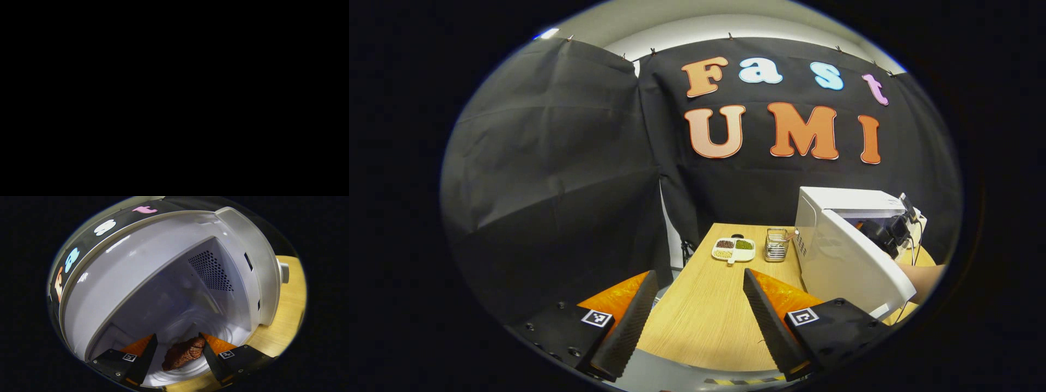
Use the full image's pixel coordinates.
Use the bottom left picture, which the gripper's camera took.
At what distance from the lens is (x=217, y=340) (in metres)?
0.097

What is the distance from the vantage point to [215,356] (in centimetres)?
6.6

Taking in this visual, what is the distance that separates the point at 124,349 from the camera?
0.076 metres

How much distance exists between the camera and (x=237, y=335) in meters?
0.125

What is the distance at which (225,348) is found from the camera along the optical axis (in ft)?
0.241

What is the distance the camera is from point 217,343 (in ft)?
0.289

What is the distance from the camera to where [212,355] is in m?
0.072

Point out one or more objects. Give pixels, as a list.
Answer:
- glass turntable (188, 368)
- food (183, 353)
- knob (283, 272)

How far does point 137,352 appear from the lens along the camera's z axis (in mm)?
75
